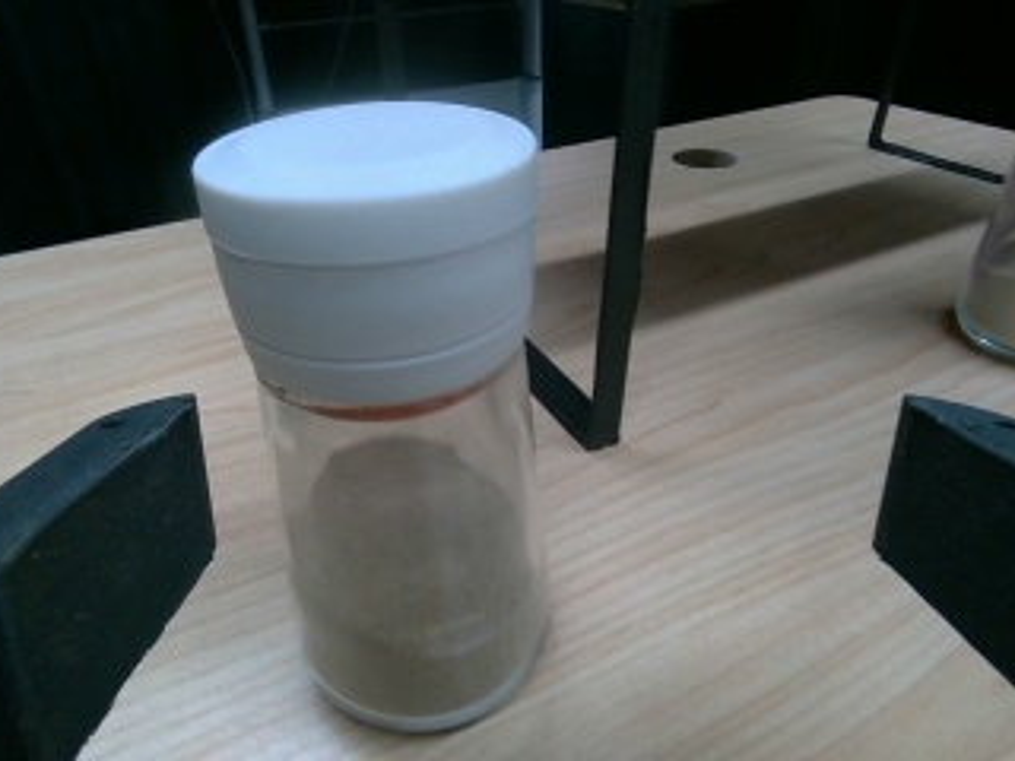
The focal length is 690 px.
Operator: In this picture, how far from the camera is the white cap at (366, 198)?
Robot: Close to 8.4 cm.
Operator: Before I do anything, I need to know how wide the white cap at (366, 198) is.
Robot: Somewhere near 4.5 cm.
